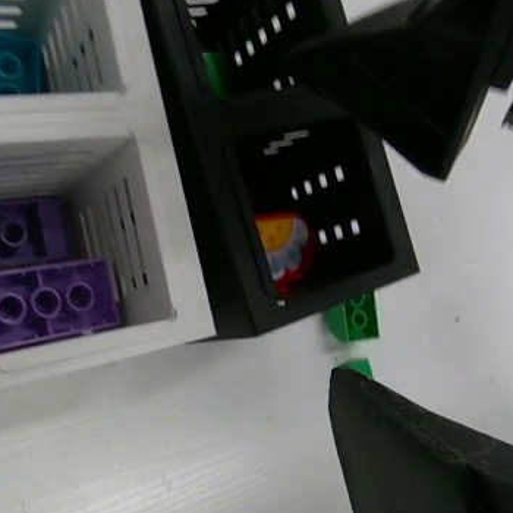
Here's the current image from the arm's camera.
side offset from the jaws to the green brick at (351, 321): 13.0 centimeters to the right.
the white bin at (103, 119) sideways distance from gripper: 2.2 centimeters to the left.
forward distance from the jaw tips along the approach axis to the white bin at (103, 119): 11.6 centimeters.
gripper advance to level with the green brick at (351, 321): 17.3 centimeters.
